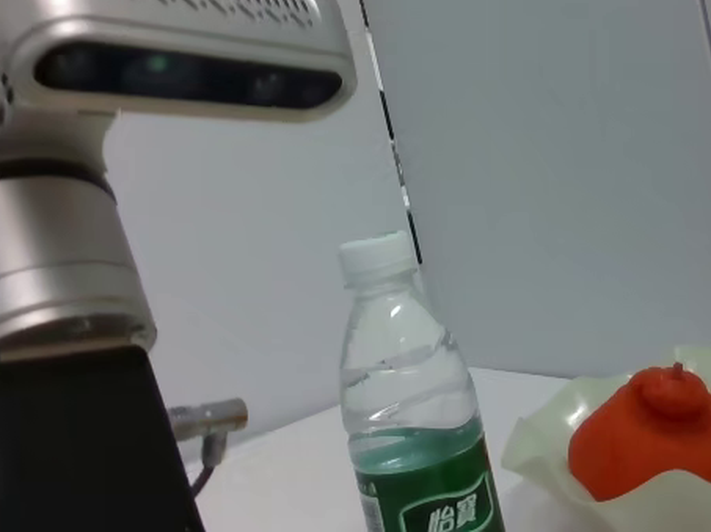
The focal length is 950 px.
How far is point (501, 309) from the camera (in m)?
0.867
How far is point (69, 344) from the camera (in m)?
0.273
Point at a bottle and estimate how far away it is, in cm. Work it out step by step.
Position in the image: (418, 440)
Opposite edges: (341, 404), (469, 377)
Apparent span = sqrt((469 - 341)^2 + (404 - 377)^2) = 131 px
Real span ≈ 5.7 cm
Distance = focal length * real span / apparent span = 950 * 5.7 / 131 = 41.3 cm
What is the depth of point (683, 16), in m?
0.642
